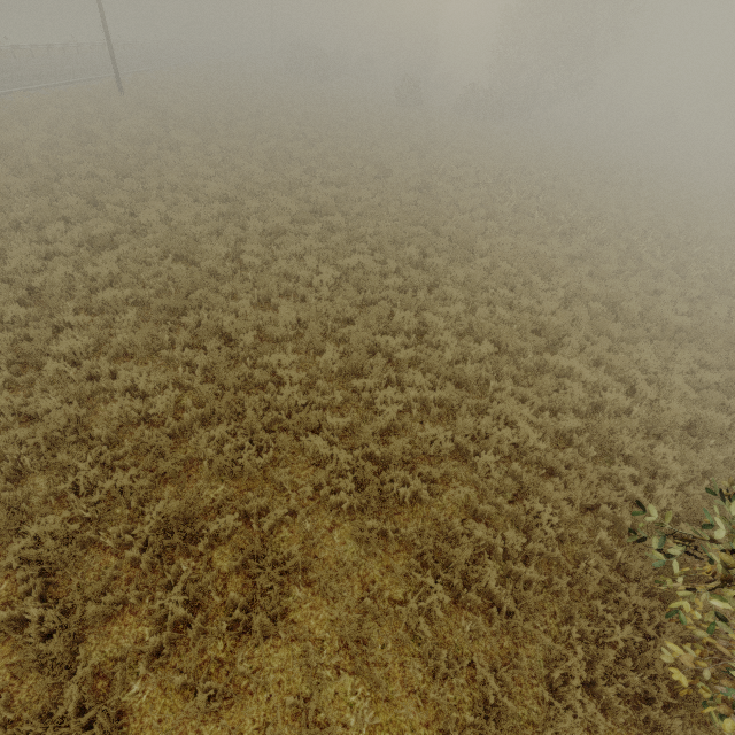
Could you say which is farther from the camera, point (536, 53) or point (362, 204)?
point (536, 53)

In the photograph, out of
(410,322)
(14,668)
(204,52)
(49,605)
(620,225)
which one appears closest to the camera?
(14,668)

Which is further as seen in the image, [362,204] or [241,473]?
[362,204]

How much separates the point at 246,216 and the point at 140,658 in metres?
12.7

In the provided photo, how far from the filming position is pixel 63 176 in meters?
13.8

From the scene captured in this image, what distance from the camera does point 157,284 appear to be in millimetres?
9461

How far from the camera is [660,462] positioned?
7145 mm

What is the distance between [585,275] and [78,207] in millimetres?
16899

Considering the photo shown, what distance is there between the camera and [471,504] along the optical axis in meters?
6.09

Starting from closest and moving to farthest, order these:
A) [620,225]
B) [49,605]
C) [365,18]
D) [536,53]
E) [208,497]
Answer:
[49,605] < [208,497] < [620,225] < [536,53] < [365,18]

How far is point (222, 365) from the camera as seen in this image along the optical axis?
745 cm

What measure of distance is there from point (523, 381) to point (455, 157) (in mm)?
19687

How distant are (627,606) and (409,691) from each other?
3189 millimetres

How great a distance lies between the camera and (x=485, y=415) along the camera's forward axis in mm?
7469

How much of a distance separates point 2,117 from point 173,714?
2438 cm

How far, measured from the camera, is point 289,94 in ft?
106

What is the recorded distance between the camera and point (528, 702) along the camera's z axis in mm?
4535

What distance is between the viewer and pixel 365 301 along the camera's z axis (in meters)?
10.6

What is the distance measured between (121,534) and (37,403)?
337 centimetres

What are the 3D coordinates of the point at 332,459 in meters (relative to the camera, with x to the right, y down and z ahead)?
(-0.64, 1.68, 6.67)

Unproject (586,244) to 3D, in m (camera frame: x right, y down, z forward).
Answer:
(9.15, -5.17, 15.38)

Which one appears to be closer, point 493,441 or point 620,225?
point 493,441
